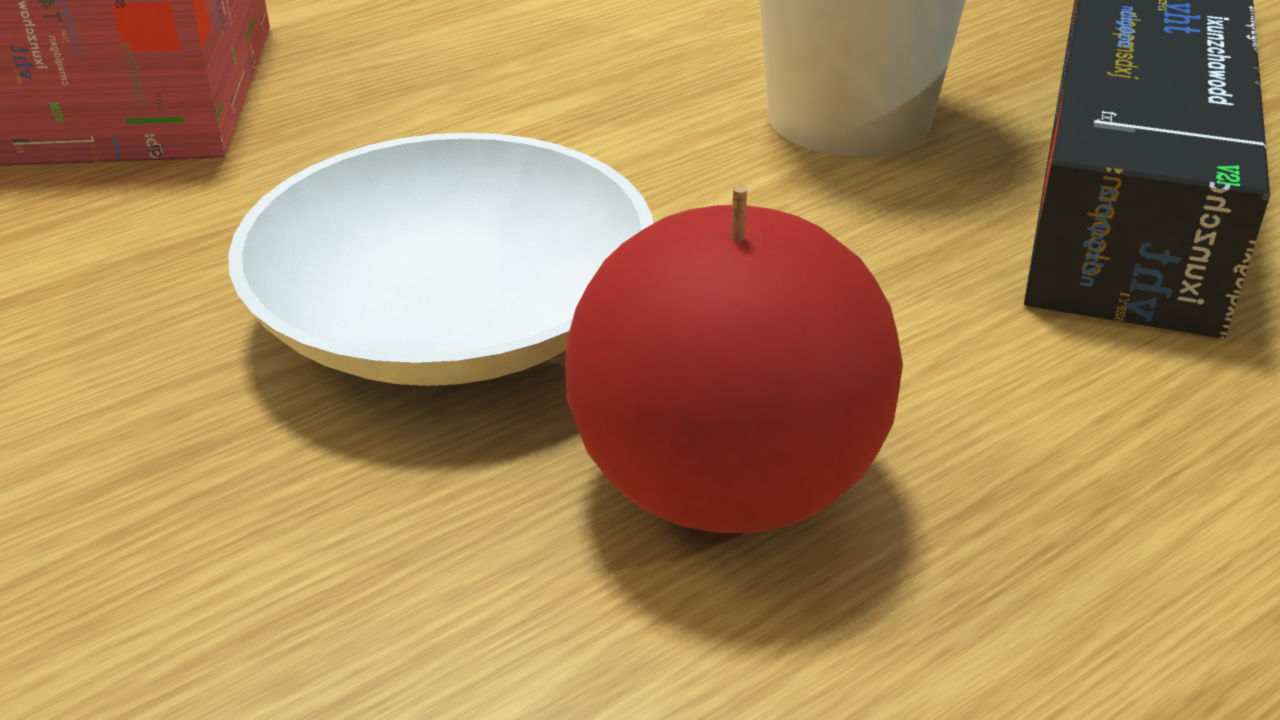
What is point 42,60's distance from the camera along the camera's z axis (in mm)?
372

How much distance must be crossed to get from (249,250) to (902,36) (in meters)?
0.178

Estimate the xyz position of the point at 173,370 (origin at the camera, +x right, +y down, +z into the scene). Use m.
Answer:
(-0.107, 0.002, 0.316)

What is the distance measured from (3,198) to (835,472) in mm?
254

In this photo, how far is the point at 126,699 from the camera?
0.241m

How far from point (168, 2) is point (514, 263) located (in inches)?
4.68

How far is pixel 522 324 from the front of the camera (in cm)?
32.2

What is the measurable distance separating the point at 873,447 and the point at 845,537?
0.027 meters

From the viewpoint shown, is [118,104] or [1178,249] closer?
[1178,249]

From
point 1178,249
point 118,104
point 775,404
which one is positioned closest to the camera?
point 775,404

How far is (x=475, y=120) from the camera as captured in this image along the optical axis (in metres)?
0.411

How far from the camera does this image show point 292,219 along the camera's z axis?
13.22 inches

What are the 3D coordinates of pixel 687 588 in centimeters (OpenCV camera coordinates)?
(0.9, 4.3, 26.1)

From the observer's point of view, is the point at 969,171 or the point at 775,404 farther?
the point at 969,171

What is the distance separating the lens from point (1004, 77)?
1.416 ft

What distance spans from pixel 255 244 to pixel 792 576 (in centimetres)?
14.9

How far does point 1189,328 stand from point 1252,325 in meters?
0.017

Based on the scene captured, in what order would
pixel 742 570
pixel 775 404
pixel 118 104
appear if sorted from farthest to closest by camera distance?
pixel 118 104
pixel 742 570
pixel 775 404

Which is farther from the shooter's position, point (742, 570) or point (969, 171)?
point (969, 171)

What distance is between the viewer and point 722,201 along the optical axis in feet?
1.225

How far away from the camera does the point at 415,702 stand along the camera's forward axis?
240 mm

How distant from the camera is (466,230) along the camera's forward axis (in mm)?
353

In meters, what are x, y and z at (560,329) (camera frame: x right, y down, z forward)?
(-0.017, -0.006, 0.289)
